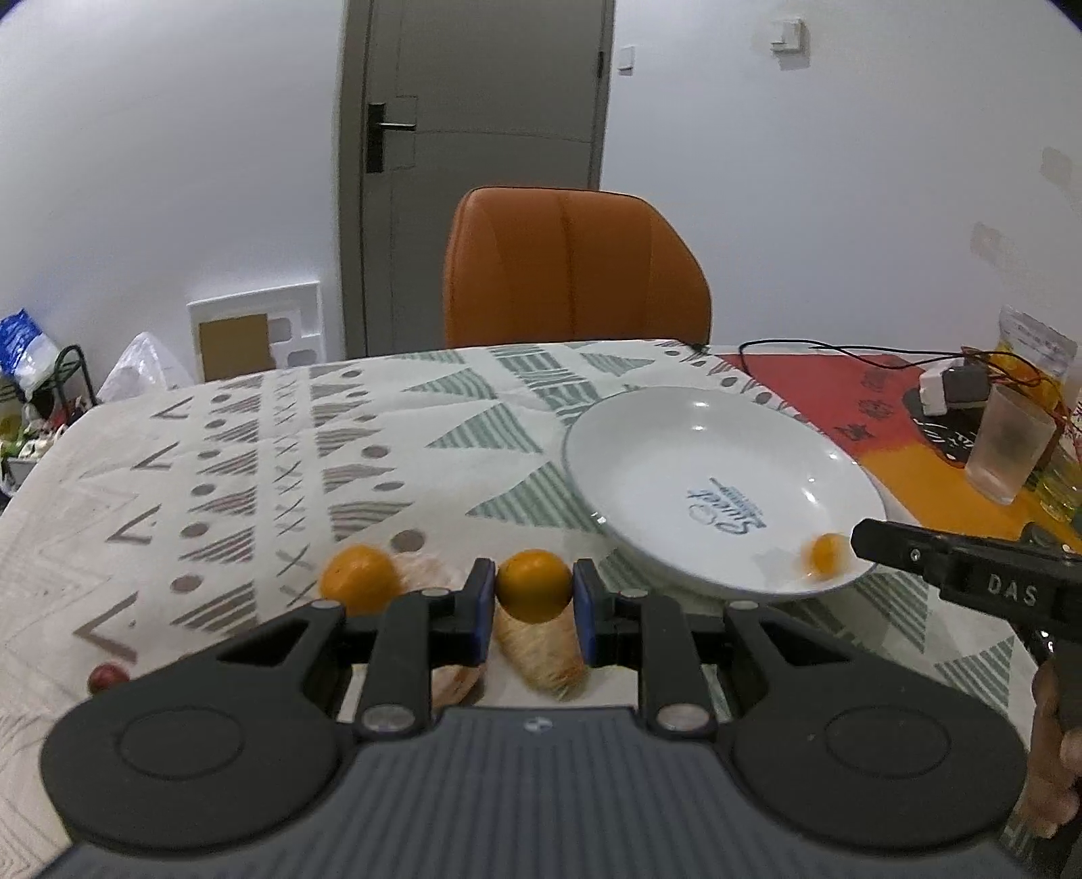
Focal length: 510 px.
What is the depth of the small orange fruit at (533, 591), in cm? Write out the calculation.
Physical span ~ 2.1 cm
Endpoints: (533, 549), (533, 623)
Apparent span = 623 - 549 = 74 px
Depth = focal length * physical span / apparent span = 510 * 2.1 / 74 = 14.5 cm
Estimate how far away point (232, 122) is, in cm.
106.3
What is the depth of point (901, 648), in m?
0.210
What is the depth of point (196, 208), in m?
1.157
